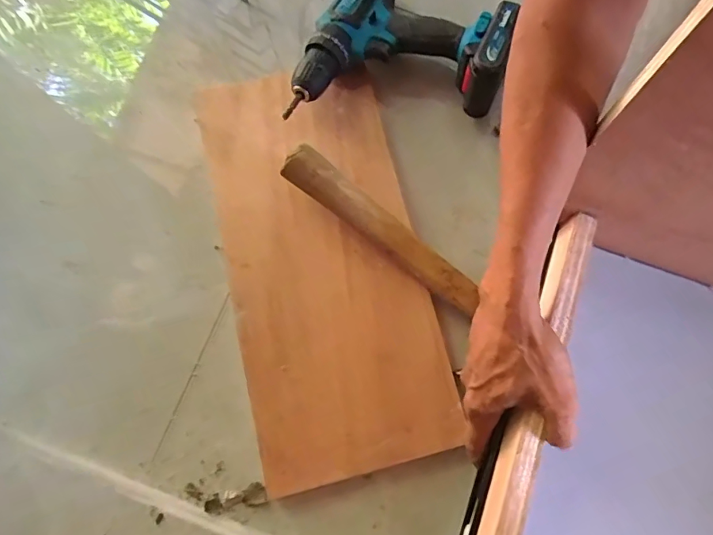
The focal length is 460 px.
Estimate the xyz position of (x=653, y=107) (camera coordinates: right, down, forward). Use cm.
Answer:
(17.0, -9.2, 24.9)

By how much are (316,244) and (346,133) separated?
133mm

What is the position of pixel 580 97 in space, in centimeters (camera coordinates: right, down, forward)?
(14.4, -10.9, 28.2)

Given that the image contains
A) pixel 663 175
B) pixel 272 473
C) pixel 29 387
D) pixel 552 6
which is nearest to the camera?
pixel 552 6

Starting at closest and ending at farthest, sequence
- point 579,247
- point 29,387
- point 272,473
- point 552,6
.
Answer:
point 552,6 < point 579,247 < point 272,473 < point 29,387

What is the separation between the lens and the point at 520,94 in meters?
0.290

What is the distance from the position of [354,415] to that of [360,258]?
15.5cm

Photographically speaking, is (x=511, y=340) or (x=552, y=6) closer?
(x=552, y=6)

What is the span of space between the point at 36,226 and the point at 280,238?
26.2 centimetres

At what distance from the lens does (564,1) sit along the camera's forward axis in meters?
0.260

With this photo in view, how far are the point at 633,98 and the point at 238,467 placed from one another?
44.8 cm

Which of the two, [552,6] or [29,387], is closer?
[552,6]

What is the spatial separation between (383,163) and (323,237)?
0.108m

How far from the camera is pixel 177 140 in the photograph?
53.7 centimetres

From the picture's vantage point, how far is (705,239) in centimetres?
34.6

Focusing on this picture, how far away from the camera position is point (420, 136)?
0.525 metres

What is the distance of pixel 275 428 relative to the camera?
44.2 cm

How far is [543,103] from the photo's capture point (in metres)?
0.284

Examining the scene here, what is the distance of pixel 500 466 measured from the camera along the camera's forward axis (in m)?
0.343

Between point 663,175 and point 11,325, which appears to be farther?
point 11,325

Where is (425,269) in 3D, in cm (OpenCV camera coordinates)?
(6.8, 0.2, 44.1)

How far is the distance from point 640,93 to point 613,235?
17.5 centimetres

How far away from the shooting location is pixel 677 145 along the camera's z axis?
269 millimetres
